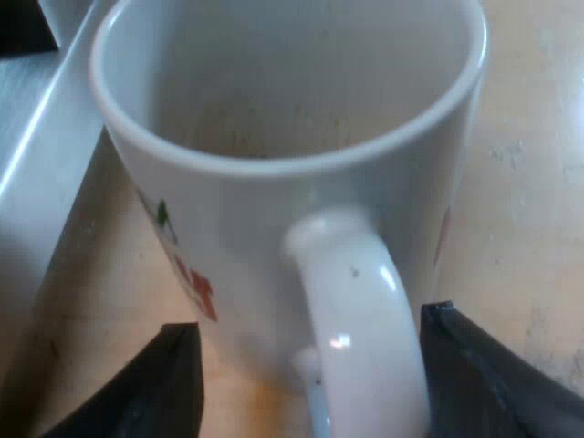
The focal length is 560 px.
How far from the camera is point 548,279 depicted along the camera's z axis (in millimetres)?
185

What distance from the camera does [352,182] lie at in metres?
0.098

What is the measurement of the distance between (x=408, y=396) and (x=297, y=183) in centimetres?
4.0

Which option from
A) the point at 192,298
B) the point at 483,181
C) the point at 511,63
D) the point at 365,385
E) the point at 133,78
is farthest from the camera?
the point at 511,63

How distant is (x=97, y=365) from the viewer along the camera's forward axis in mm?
176

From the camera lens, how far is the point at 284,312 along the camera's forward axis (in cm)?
12.8

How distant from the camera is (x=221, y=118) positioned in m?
0.165

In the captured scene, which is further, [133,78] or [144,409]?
[133,78]

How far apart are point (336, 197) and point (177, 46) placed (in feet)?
0.225

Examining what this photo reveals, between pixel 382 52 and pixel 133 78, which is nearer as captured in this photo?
pixel 133 78

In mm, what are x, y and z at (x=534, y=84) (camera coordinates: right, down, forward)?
(102, -63, 245)

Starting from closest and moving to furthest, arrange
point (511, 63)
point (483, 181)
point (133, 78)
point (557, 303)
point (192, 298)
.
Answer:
1. point (133, 78)
2. point (192, 298)
3. point (557, 303)
4. point (483, 181)
5. point (511, 63)

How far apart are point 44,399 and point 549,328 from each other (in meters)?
0.157

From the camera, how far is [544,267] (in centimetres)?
18.8

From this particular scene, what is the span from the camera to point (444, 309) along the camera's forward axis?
11.9cm

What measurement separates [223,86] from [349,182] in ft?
0.250

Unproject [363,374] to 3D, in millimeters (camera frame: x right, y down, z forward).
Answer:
(10, 23, 88)

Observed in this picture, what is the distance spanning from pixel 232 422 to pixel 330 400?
0.266ft

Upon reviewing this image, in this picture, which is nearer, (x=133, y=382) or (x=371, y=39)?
(x=133, y=382)

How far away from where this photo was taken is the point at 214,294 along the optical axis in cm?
13.3

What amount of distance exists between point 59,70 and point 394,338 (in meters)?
0.152

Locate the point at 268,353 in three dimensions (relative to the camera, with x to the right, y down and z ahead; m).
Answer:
(-0.008, 0.033, 0.148)

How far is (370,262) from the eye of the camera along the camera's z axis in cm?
9.5
